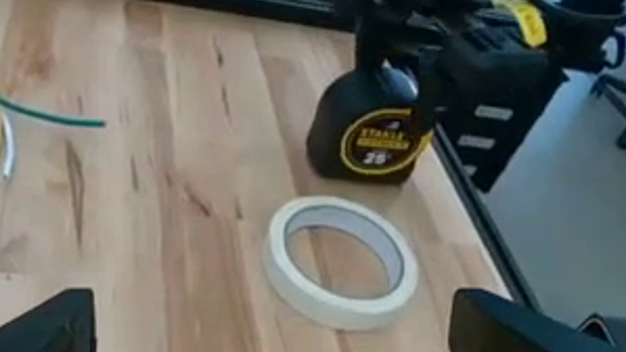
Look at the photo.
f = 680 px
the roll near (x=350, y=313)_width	95 mm
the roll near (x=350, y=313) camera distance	399 mm
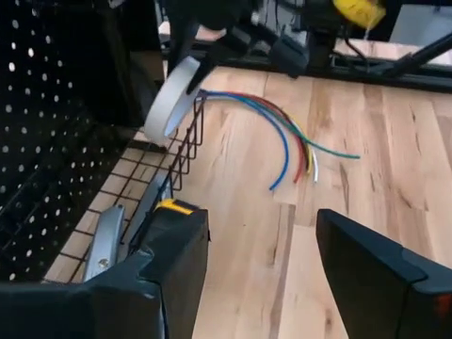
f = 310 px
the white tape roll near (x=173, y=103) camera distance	292 mm
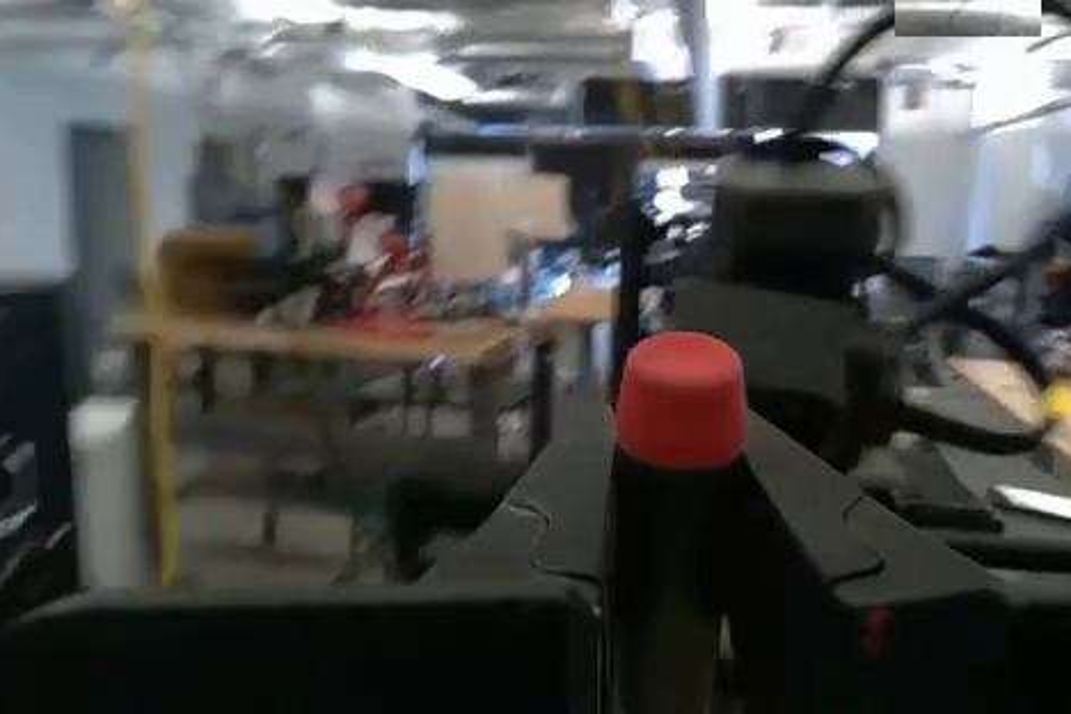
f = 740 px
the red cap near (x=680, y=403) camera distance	82 mm
